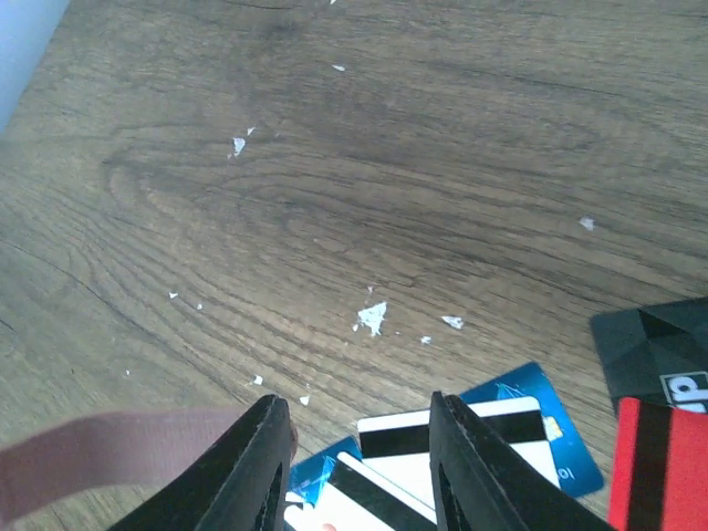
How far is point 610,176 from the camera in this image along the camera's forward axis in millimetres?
195

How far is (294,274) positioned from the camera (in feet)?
0.839

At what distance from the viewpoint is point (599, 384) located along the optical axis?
0.177 metres

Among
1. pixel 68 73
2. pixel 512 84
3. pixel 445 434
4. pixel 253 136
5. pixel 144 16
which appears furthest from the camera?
pixel 68 73

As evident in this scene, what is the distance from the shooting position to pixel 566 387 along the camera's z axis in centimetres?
18.1

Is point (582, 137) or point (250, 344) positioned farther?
point (250, 344)

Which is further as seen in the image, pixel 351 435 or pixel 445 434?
pixel 351 435

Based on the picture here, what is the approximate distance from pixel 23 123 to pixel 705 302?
59.1cm

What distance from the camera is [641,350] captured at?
0.173m

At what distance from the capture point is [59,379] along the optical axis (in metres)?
0.324

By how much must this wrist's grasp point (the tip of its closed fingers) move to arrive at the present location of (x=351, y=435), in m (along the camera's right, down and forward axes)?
(-0.002, 0.051, 0.121)

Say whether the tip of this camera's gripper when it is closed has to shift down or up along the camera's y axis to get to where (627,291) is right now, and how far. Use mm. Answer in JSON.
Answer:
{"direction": "up", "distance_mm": 23}

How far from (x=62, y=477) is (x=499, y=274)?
322 mm

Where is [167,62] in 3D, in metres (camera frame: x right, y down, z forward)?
(-0.159, -0.175, 0.369)

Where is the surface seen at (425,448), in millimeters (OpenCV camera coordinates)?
(34, 84, 198)

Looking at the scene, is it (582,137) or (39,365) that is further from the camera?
(39,365)

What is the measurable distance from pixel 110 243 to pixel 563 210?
0.321 meters

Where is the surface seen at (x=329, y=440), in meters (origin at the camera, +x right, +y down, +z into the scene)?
(-0.012, 0.090, 0.220)

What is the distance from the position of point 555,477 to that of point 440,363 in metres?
0.065

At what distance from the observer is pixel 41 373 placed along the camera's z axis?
336 mm

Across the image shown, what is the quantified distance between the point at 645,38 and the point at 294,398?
25.1 centimetres

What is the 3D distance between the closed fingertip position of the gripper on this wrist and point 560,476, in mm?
125

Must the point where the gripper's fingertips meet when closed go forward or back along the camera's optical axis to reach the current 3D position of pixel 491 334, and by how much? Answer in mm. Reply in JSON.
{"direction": "forward", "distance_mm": 104}

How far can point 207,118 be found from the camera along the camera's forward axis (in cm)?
32.6

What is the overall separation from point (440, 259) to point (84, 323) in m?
0.277

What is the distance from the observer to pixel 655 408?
16.5 cm

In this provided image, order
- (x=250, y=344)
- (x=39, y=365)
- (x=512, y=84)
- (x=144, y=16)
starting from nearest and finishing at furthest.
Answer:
(x=512, y=84) → (x=250, y=344) → (x=39, y=365) → (x=144, y=16)
